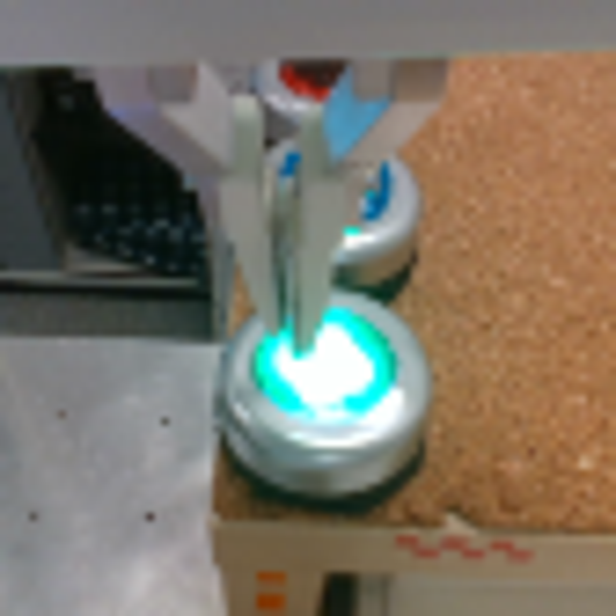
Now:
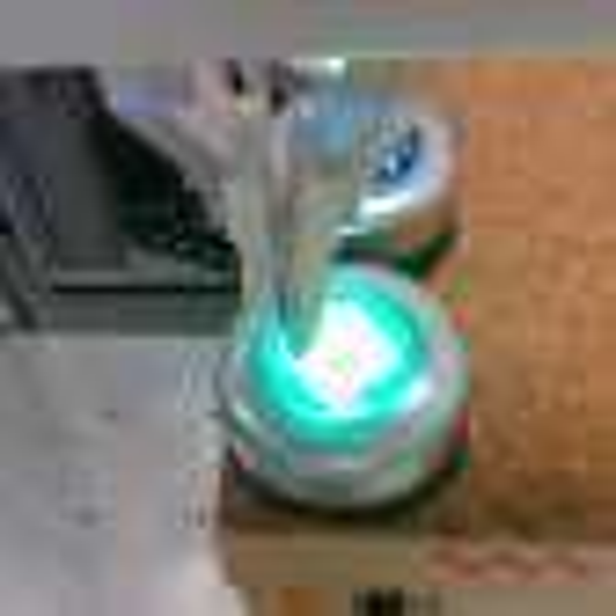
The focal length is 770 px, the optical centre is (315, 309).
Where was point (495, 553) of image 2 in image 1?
[446, 539]
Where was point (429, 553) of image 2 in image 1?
[392, 538]
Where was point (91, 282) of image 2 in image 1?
[26, 281]
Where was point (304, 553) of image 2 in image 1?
[285, 537]
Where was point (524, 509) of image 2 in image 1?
[471, 501]
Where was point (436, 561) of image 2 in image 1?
[397, 545]
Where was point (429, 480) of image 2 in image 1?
[394, 477]
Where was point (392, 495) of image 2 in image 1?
[364, 487]
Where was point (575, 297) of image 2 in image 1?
[515, 323]
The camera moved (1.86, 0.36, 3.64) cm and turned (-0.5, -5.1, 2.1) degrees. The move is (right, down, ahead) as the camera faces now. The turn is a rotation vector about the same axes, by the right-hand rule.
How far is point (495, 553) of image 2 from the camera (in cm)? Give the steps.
In image 1: (446, 539)
Lens distortion: small
Corrected for the turn = (446, 539) rotated by (0.5, 5.1, -2.1) degrees = (526, 530)
Parallax in x = 526 − 495 = 31 px
Pixels from centre = 526 − 315 = 211 px
Depth = (focal length × move right − pixels from centre × move ahead) ÷ parallax = (770 × 1.86 − 211 × 3.64) ÷ 31 = (1432.2 − 768.04) ÷ 31 = 664.16 ÷ 31 = 21.4 cm
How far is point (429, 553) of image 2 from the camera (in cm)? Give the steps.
In image 1: (392, 538)
Lens distortion: small
Corrected for the turn = (392, 538) rotated by (0.5, 5.1, -2.1) degrees = (470, 529)
Parallax in x = 470 − 429 = 41 px
Pixels from centre = 470 − 315 = 155 px
Depth = (focal length × move right − pixels from centre × move ahead) ÷ parallax = (770 × 1.86 − 155 × 3.64) ÷ 41 = (1432.2 − 564.2) ÷ 41 = 868 ÷ 41 = 21.2 cm
